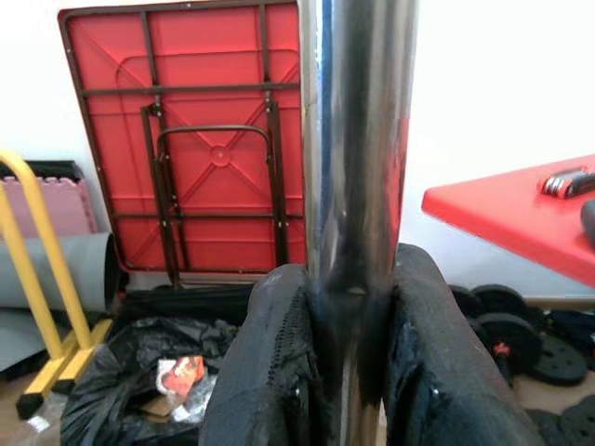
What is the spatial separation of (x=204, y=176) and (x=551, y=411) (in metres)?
1.188

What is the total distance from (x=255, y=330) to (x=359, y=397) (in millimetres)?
29

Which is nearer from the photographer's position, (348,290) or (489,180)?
(348,290)

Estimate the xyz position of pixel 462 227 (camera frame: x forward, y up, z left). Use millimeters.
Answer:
(515, -11, -225)

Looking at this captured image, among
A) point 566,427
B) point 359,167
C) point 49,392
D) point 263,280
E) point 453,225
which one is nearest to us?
point 359,167

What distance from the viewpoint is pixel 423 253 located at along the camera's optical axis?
3.60 inches

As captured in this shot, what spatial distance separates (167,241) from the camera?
4.121 ft

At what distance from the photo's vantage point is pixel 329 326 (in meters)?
0.074

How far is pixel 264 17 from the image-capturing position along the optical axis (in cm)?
102.3

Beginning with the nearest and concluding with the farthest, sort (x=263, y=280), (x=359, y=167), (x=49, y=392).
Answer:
(x=359, y=167)
(x=263, y=280)
(x=49, y=392)

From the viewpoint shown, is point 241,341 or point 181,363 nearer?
point 241,341

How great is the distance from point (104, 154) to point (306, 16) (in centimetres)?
133.8

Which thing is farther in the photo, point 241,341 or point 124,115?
point 124,115

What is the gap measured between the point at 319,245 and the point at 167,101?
1200 millimetres

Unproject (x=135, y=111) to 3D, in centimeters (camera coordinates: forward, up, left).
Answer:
(116.3, 33.3, 49.9)

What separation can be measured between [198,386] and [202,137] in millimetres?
712

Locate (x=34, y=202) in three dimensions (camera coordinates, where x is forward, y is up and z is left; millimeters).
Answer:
(1031, 46, 716)

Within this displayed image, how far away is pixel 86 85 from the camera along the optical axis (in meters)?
1.150

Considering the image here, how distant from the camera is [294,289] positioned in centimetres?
7.7

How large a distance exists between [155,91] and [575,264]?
3.649 ft

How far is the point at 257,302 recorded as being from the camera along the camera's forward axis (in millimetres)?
76

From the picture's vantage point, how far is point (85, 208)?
1321 mm

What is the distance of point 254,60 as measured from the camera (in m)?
1.077
